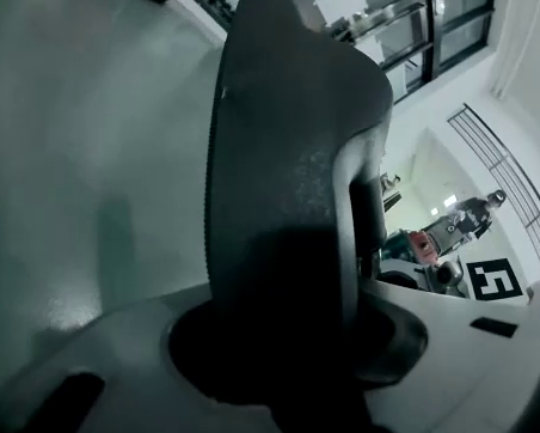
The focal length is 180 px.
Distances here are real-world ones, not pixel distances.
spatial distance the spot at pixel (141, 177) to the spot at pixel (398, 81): 3.86 metres
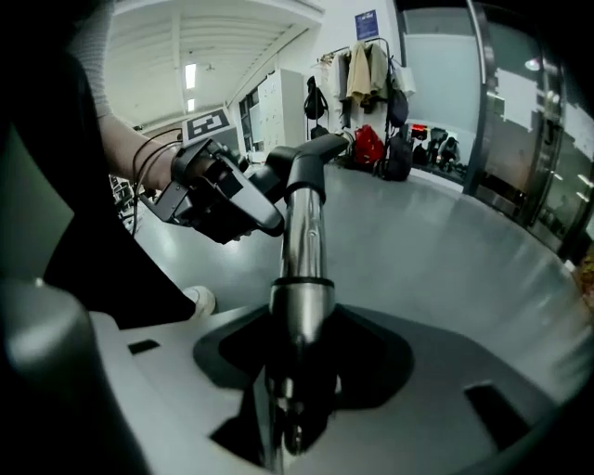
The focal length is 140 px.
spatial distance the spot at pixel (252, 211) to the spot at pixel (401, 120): 1.57 metres
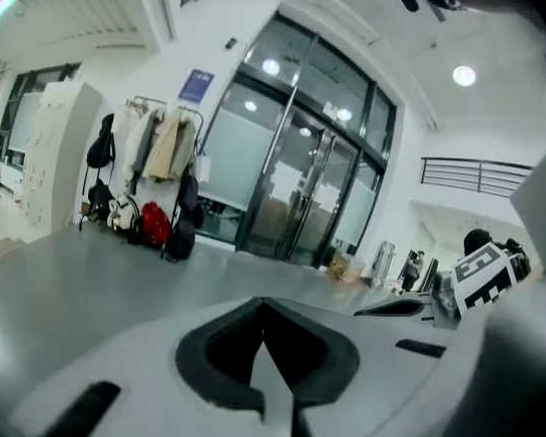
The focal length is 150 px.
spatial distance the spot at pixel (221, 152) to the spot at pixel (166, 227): 1.31 metres
